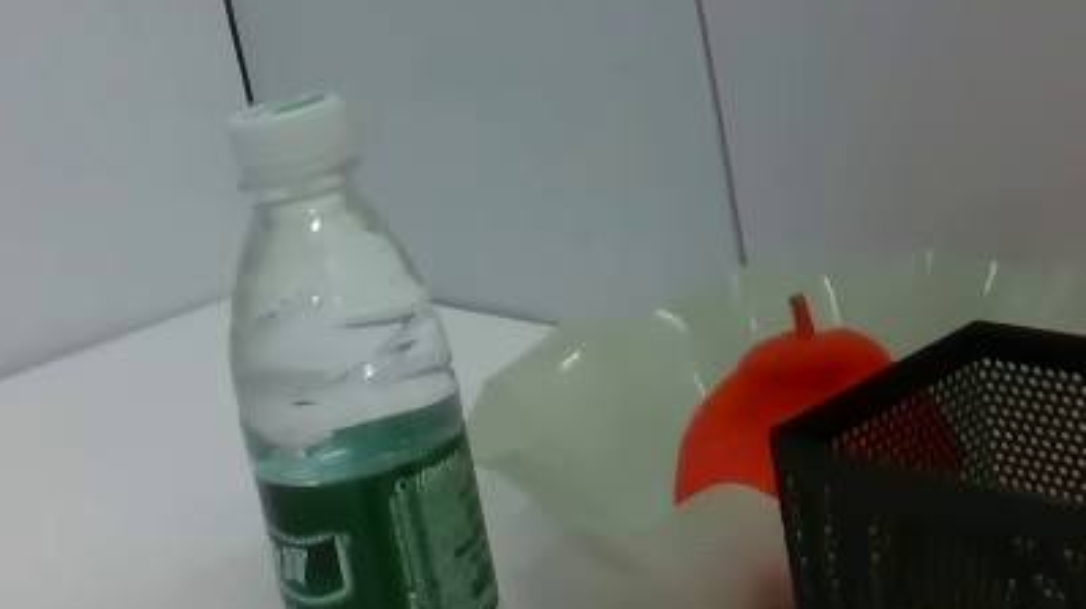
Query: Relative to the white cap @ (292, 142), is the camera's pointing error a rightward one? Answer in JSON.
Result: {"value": "yes"}
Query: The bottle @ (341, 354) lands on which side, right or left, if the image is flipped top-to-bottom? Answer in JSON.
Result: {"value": "left"}
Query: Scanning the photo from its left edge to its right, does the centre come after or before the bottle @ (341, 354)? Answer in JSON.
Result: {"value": "after"}
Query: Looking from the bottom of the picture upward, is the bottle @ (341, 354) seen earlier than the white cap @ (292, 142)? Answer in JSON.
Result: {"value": "yes"}
